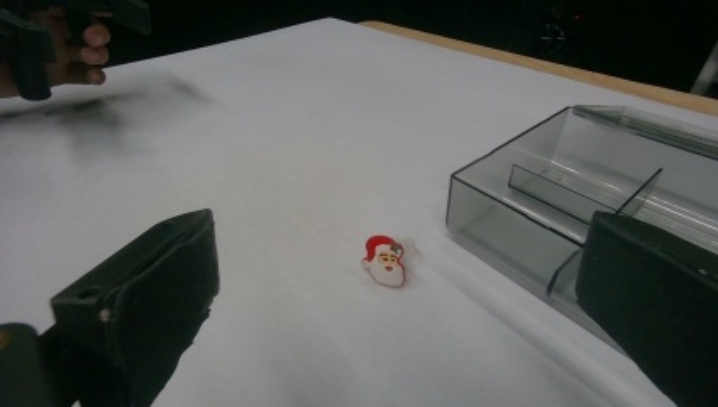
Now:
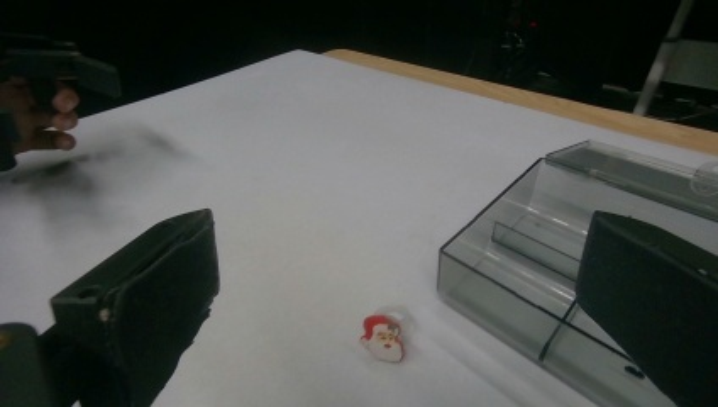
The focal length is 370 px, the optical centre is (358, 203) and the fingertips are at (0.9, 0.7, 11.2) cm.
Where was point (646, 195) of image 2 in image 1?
[680, 146]
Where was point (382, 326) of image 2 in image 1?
[384, 246]
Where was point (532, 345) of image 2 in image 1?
[539, 280]
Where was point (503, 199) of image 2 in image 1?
[526, 144]
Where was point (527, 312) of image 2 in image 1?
[539, 245]
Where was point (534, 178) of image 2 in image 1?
[560, 127]
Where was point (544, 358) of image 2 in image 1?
[551, 292]
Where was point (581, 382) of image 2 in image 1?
[589, 317]
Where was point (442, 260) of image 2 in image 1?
[453, 185]
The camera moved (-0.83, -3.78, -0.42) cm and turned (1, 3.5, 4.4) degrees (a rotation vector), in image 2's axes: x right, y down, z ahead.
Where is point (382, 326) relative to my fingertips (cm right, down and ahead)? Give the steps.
Same point in image 1: (384, 246)
Lens distortion: small
With the camera's turn undone = (384, 246) rotated by (-1, -3.5, -4.4) degrees = (365, 251)
Disparity in y = 251 − 326 = -75 px
Pixels from centre = 251 − 203 = 48 px
Depth = (focal length × move down − pixels from centre × move ahead) ÷ disparity = (370 × (-3.78) − 48 × (-0.42)) ÷ (-75) = (-1398.6 − (-20.16)) ÷ (-75) = -1378.44 ÷ (-75) = 18.4 cm
Right of the camera = (x − centre x) × depth ÷ focal length = (382 − 358) × 18.4 ÷ 370 = 1.2 cm
Down from the camera = (y − centre y) × depth ÷ focal length = (326 − 203) × 18.4 ÷ 370 = 6.1 cm
From the fingertips = (right, down, depth) − fingertips = (1.2, 6.1, 18.4) − (0.9, 0.7, 11.2) = (0.3, 5.4, 7.2) cm
Is that point where the fingertips would close? no
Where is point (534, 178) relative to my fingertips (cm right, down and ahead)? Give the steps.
Same point in image 1: (560, 127)
Lens distortion: small
With the camera's turn undone = (560, 127) rotated by (-1, -3.5, -4.4) degrees = (525, 122)
Disparity in y = 122 − 178 = -56 px
Pixels from centre = 122 − 203 = -81 px
Depth = (focal length × move down − pixels from centre × move ahead) ÷ disparity = (370 × (-3.78) − (-81) × (-0.42)) ÷ (-56) = (-1398.6 − 34.02) ÷ (-56) = -1432.62 ÷ (-56) = 25.6 cm
Right of the camera = (x − centre x) × depth ÷ focal length = (534 − 358) × 25.6 ÷ 370 = 12.2 cm
Down from the camera = (y − centre y) × depth ÷ focal length = (178 − 203) × 25.6 ÷ 370 = -1.7 cm
From the fingertips = (right, down, depth) − fingertips = (12.2, -1.7, 25.6) − (0.9, 0.7, 11.2) = (11.3, -2.4, 14.4) cm
Is that point where the fingertips would close? no
